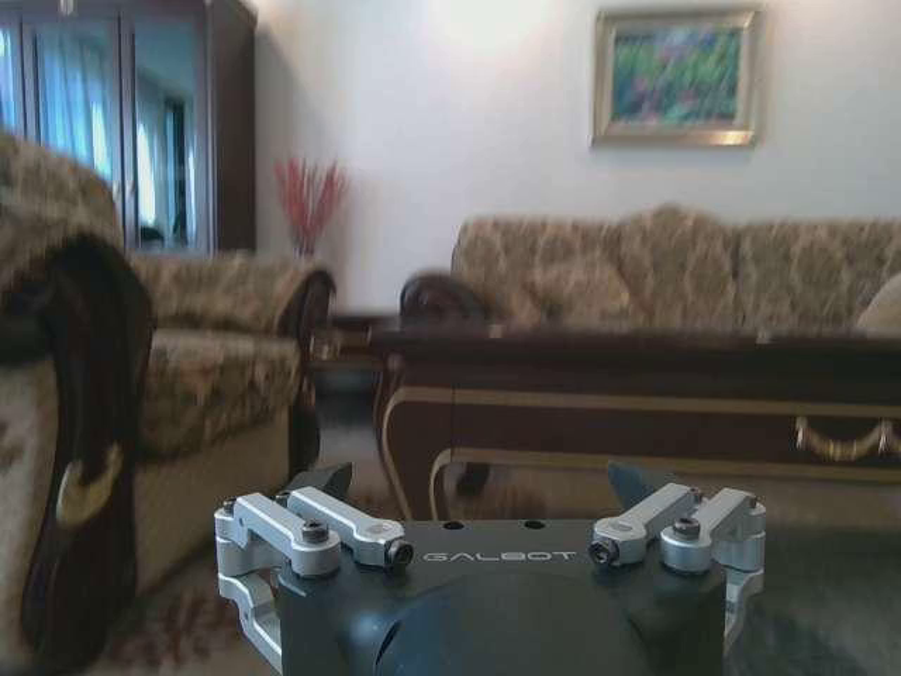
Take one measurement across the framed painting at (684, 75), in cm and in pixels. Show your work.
Actual span ≈ 76.8 cm
Opposite edges: (596, 73), (758, 77)
Apparent span = √((758 - 596)² + (77 - 73)²) = 162 px
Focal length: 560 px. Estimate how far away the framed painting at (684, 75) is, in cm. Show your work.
Depth = focal length · actual span / apparent span = 560 · 76.8 / 162 = 265.5 cm
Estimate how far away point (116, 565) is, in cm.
85.8
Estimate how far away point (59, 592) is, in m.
0.75
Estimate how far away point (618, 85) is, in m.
2.74
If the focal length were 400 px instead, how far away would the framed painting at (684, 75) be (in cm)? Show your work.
Depth = focal length · actual span / apparent span = 400 · 76.8 / 162 = 189.6 cm
